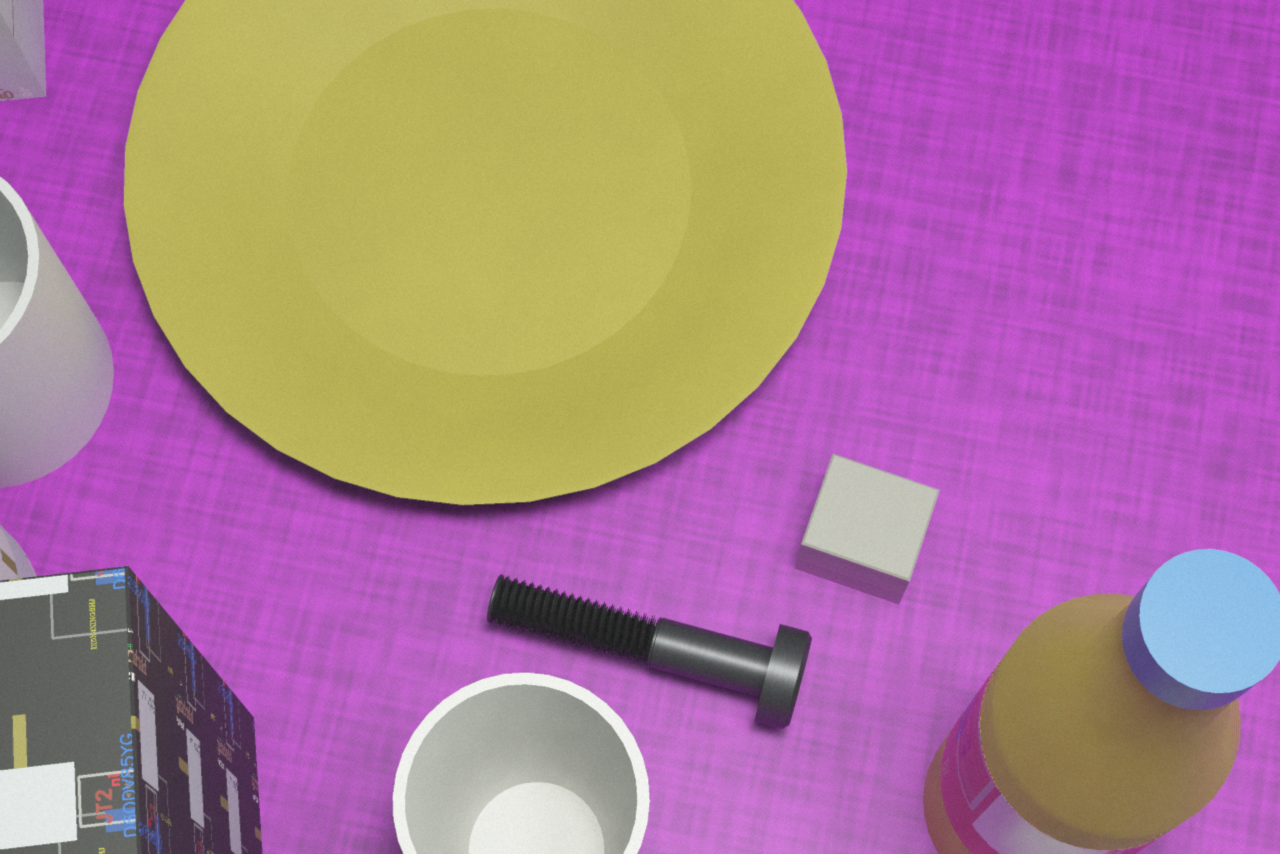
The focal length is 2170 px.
**Question:** Please report the distance between the lens and the bolt at x=663, y=644. A rough figure will do.
**Answer:** 0.65 m

**Question:** Please report the distance between the lens and the plate at x=483, y=226. A rough figure will do.
**Answer:** 0.72 m

**Question:** Please report the distance between the lens and the surface at x=601, y=805. A rough figure will do.
**Answer:** 0.64 m

**Question:** Please report the distance between the lens and the bottle at x=1108, y=716. A rough figure will do.
**Answer:** 0.48 m

